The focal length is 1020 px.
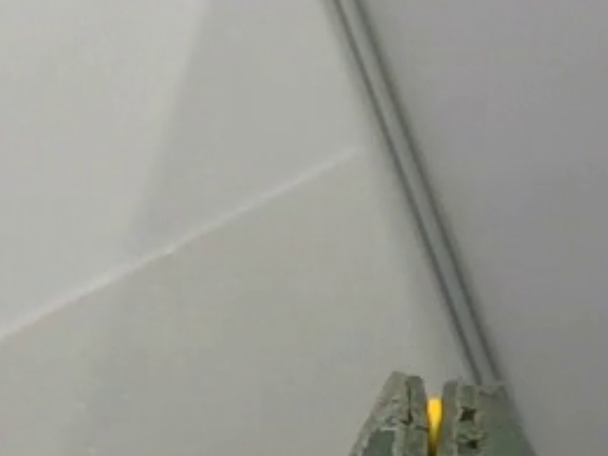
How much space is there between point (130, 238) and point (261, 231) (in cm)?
13.5

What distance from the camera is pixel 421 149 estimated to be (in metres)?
1.08

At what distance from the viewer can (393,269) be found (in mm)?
1057

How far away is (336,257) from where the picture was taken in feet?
3.29

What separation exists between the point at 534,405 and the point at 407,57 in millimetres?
410

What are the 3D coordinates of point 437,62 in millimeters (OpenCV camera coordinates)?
(138, -166, 1025)

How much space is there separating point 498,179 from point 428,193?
90 mm

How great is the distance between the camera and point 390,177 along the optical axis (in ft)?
3.48

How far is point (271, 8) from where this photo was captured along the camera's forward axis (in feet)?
3.17

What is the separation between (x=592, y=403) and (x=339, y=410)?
282 mm

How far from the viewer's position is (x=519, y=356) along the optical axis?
1.10m

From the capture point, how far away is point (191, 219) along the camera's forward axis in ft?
2.94

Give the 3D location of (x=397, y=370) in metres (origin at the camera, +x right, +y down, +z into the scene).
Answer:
(0.100, 0.148, 1.052)

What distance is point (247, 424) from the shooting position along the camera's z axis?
919 mm

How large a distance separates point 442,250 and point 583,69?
271 millimetres

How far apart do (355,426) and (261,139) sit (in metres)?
0.30

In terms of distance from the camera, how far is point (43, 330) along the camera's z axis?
0.80 metres

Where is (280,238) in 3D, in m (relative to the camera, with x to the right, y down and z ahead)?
(-0.018, 0.011, 0.960)
